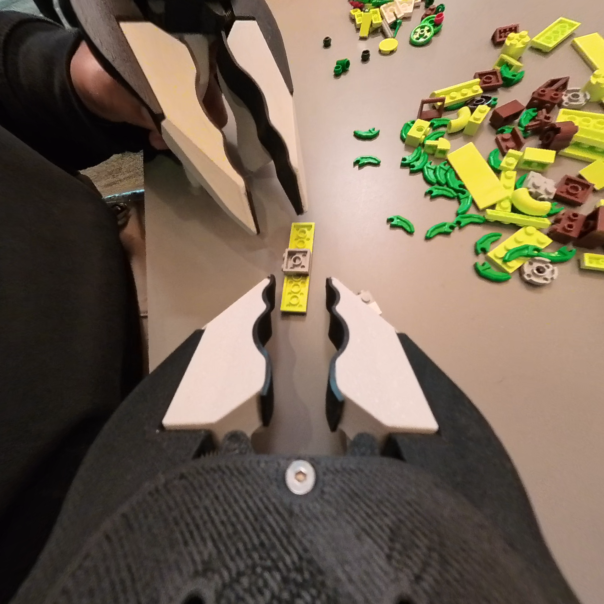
* **direct distance pixel <90, 273>–pixel <435, 132> (centimeters):** 26.6
* **distance pixel <224, 272> to pixel <253, 99> (centimeters):** 10.4
* **pixel <224, 272> distance from lens (centimeters):** 17.9
* **camera depth of pixel <435, 132> (centimeters):** 18.5
* **depth at pixel <91, 102> (centimeters):** 19.6
* **lens-to-pixel <253, 99> distance (centimeters):** 14.2
* **which farther pixel <321, 395> vs pixel <155, 189>:** pixel <155, 189>
* **pixel <90, 273> camera distance (centimeters):** 17.7
